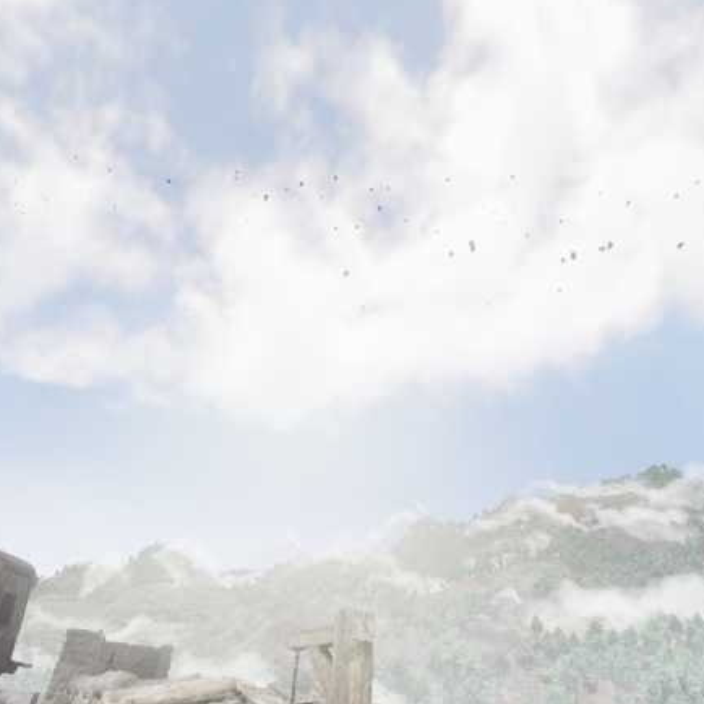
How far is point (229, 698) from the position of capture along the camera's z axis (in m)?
9.73

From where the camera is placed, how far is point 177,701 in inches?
365

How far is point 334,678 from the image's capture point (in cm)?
460

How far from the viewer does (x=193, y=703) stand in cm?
941

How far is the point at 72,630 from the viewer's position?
2596cm

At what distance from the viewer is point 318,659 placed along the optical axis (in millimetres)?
5094

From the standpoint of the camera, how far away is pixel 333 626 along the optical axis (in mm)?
5057

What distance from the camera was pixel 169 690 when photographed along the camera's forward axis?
366 inches

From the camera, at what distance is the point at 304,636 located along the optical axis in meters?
5.48
